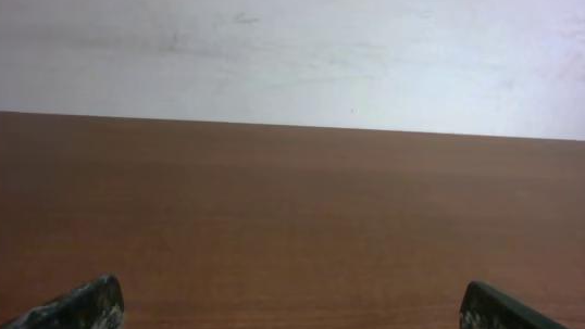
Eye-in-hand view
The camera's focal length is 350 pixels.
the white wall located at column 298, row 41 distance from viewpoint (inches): 22.2
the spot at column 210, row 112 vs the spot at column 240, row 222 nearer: spot at column 240, row 222
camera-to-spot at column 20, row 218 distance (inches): 14.4
